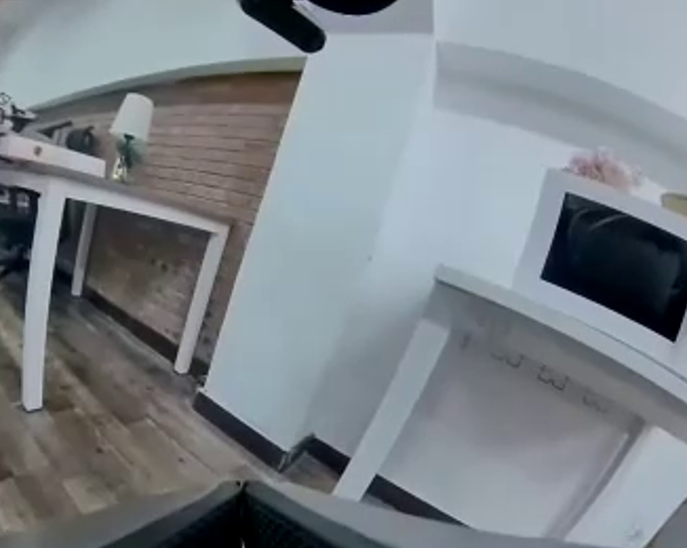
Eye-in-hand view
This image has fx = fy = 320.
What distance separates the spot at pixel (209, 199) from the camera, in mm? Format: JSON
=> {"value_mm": 1402}
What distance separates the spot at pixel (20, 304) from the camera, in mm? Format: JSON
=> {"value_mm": 1204}
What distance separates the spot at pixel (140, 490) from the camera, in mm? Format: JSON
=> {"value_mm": 593}
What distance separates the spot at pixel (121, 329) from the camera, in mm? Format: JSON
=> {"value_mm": 1496}
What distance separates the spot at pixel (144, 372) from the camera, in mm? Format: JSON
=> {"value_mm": 1176}
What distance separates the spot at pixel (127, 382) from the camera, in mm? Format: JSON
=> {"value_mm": 1042}
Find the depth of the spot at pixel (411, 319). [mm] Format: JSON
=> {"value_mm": 1070}
